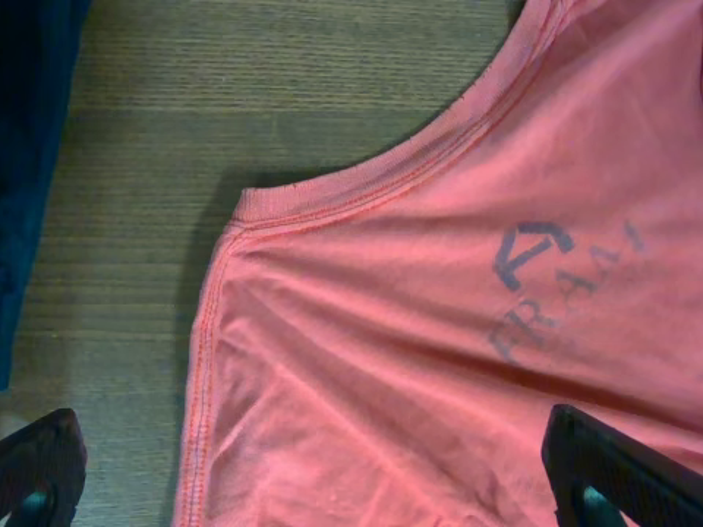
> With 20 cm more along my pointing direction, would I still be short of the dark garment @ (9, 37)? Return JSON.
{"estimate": false}
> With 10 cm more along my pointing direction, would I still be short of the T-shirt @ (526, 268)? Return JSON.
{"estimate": true}
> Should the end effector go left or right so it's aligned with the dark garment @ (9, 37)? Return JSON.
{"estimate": "left"}
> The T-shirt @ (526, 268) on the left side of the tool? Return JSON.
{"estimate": false}
